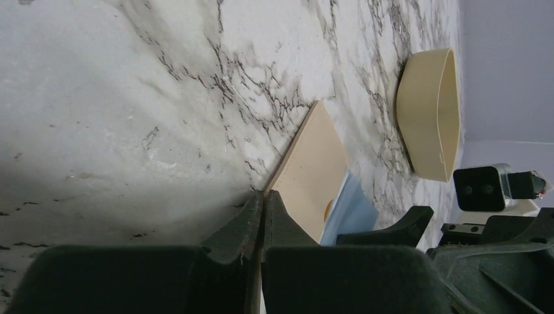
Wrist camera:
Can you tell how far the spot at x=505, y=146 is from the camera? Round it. 82 cm
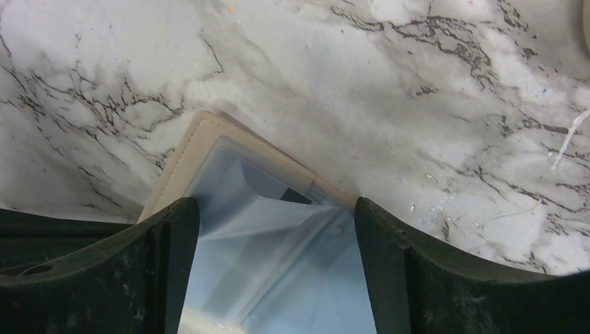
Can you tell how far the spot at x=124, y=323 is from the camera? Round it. 8 cm
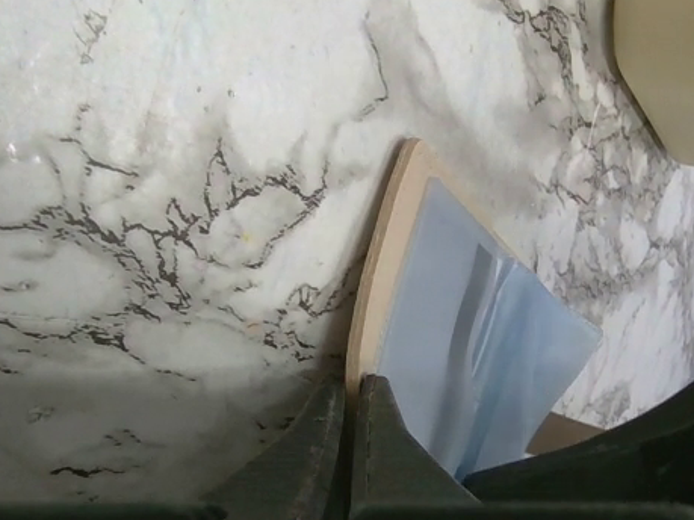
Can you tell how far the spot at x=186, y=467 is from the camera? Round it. 12 cm
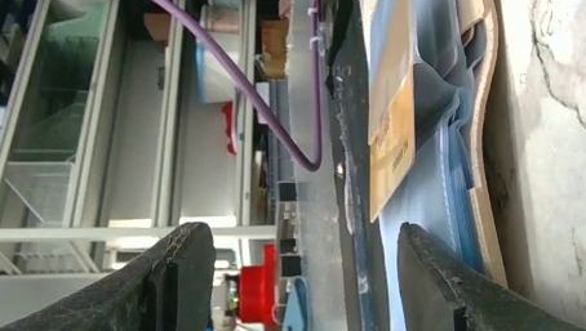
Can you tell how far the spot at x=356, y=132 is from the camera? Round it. 33 cm
